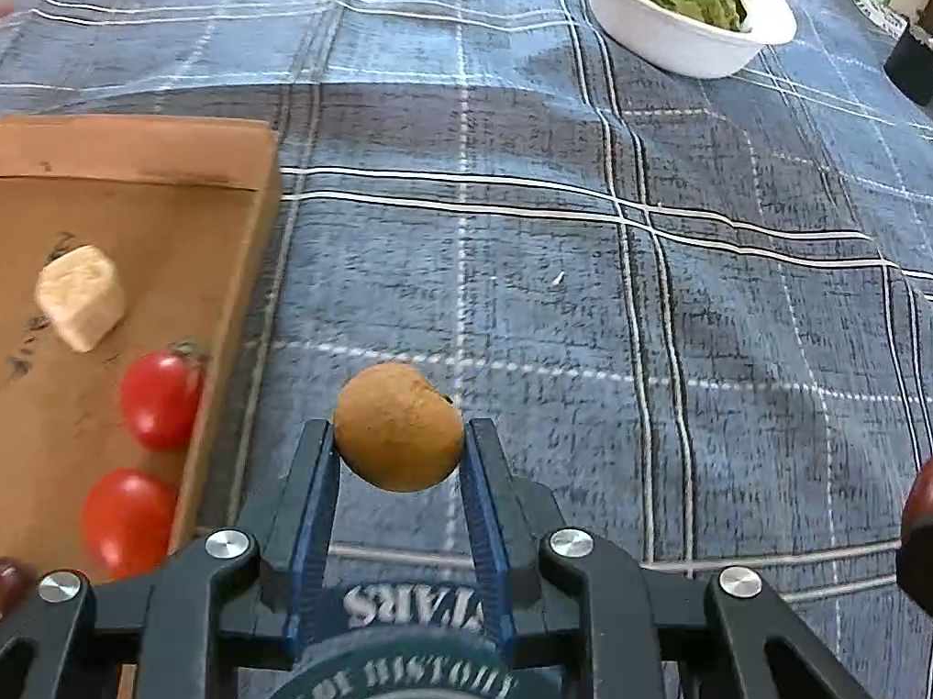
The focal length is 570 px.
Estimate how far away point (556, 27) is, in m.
0.30
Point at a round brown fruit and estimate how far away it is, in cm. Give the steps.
Location: (396, 432)
Edges: (347, 382), (443, 478)
Size in the image = √((443 - 347)² + (478 - 382)²) = 136 px
True size ≈ 2.8 cm
Distance = focal length · true size / size in the image = 570 · 2.8 / 136 = 11.7 cm
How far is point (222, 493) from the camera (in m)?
0.17
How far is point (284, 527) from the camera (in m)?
0.08
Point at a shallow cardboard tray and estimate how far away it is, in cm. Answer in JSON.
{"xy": [177, 200], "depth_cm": 23.5}
